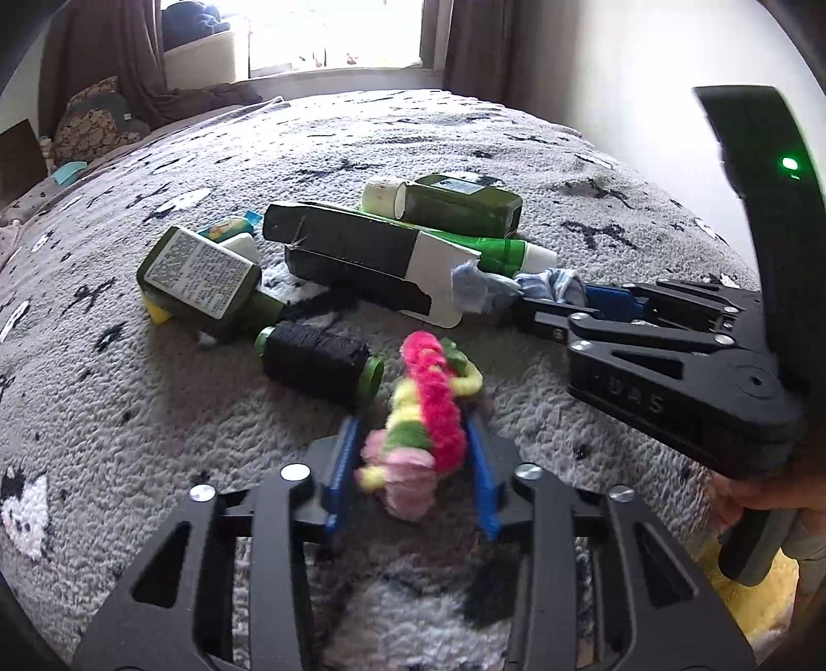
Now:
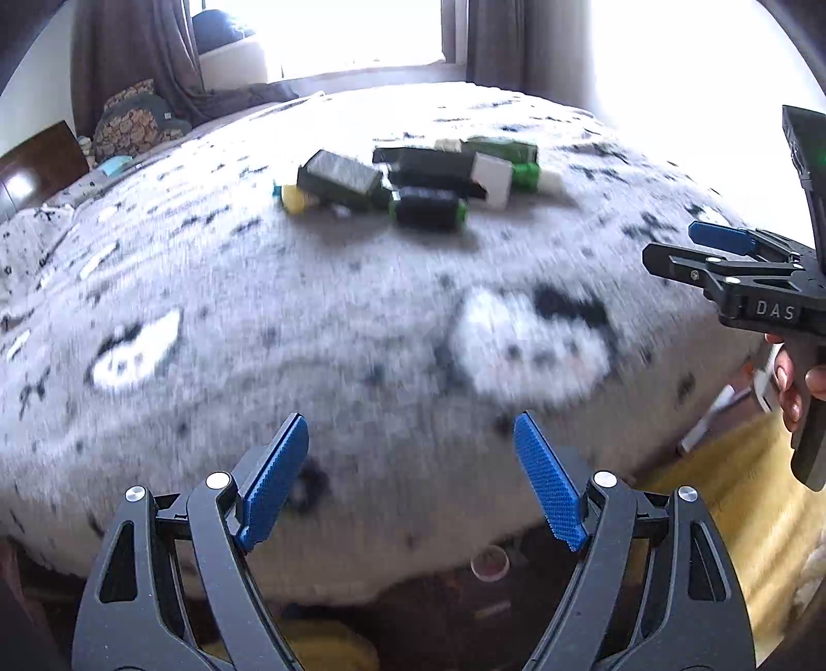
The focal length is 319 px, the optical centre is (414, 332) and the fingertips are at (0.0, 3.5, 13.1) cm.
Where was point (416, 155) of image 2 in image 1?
[324, 224]
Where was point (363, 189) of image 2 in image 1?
[220, 310]
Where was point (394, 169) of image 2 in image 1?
[293, 248]
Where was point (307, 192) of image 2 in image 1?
[157, 305]
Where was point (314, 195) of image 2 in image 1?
[166, 310]
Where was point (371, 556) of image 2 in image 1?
out of view
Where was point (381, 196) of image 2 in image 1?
[260, 311]
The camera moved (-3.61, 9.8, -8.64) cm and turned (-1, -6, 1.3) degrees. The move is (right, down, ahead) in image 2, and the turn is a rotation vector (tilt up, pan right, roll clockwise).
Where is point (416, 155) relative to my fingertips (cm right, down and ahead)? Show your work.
Match in image 1: (324, 224)
Lens distortion: too large to triangulate
Depth ≈ 25.3 cm
Right of the camera ≈ 0.2 cm
Down from the camera ≈ -15.8 cm
Offset = (right, down, depth) - fingertips = (0.2, -15.8, 25.3) - (0.0, 3.5, 13.1) = (0.2, -19.3, 12.2) cm
Between the fingers? no
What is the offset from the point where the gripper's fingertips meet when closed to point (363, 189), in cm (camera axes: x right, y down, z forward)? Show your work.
Match in image 1: (220, 310)
Lens distortion: too large to triangulate
Depth ≈ 22.1 cm
Right of the camera ≈ -3.8 cm
Down from the camera ≈ -10.8 cm
Offset = (right, down, depth) - fingertips = (-3.8, -10.8, 22.1) - (0.0, 3.5, 13.1) = (-3.8, -14.3, 9.0) cm
Between the fingers? no
